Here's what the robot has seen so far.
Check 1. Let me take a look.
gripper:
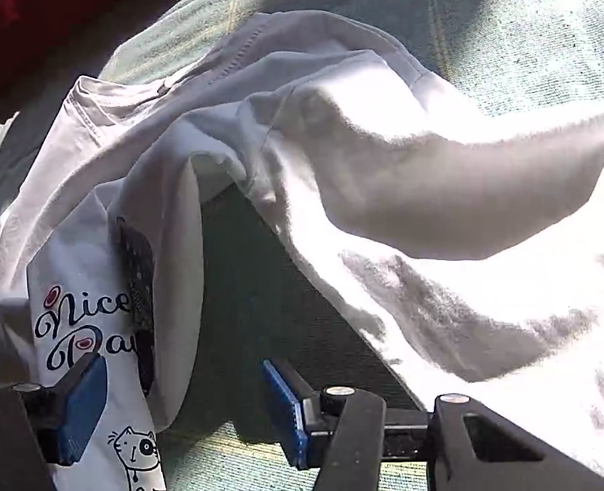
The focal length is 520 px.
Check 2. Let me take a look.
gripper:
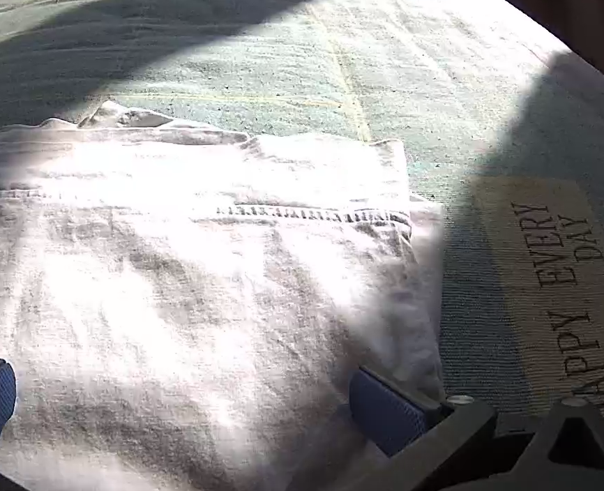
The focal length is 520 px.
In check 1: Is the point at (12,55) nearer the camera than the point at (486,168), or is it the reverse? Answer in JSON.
{"answer": "point at (486,168)"}
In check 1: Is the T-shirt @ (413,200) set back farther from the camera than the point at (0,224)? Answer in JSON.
{"answer": false}
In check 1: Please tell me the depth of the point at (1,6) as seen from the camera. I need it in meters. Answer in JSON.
{"answer_m": 0.566}
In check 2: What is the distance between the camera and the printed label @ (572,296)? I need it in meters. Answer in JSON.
{"answer_m": 0.205}
